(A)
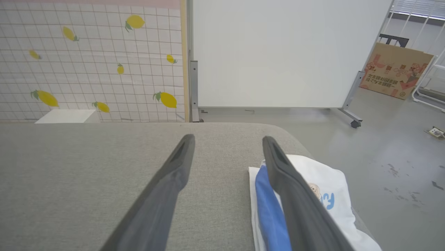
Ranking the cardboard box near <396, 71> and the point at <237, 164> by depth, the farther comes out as the cardboard box near <396, 71>.
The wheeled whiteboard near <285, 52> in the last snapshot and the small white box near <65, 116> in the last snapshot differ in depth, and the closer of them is the small white box.
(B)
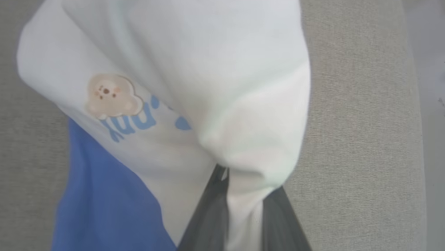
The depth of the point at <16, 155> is one hundred forty-eight millimetres.
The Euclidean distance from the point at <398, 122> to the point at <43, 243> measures three hundred thirty-four millimetres.
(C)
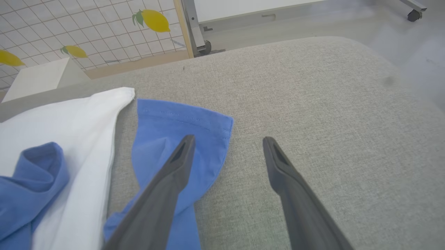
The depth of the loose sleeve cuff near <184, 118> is one hundred fifty-eight millimetres.
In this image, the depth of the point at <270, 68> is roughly two hundred thirty-two millimetres.
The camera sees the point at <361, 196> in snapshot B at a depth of two hundred one millimetres.
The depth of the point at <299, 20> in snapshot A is nine hundred forty-four millimetres.
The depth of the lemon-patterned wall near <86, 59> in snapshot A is seven hundred fifty-two millimetres.
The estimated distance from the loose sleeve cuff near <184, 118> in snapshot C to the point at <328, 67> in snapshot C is two hundred three millimetres.
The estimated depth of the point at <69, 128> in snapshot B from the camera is one hundred fifty-six millimetres.
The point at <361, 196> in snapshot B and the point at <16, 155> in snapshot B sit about two hundred seventy-nine millimetres from each other.
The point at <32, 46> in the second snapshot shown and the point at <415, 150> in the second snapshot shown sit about three hundred thirty-three millimetres from each other.
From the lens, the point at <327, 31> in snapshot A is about nine hundred ninety-three millimetres away.
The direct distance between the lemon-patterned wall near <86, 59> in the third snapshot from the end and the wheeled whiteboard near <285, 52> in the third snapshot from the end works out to one thousand thirty-two millimetres.
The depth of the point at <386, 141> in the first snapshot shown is one thousand ninety-five millimetres.
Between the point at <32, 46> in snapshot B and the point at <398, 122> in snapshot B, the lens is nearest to the point at <32, 46> in snapshot B.
